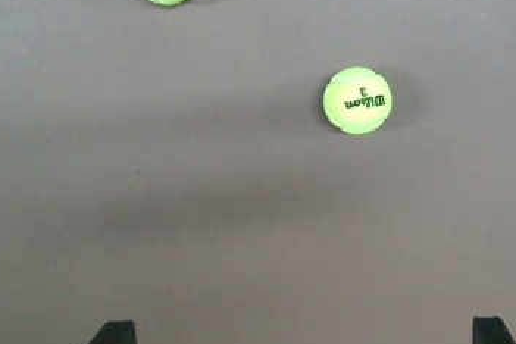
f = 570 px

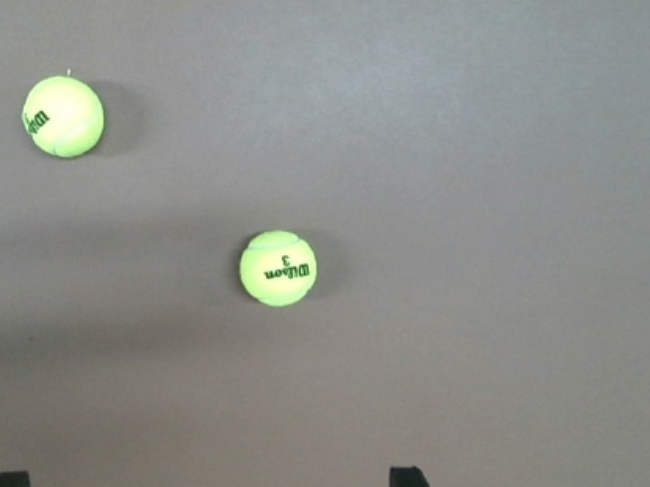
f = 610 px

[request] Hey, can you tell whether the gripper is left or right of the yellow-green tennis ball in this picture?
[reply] right
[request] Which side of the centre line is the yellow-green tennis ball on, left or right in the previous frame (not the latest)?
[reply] right
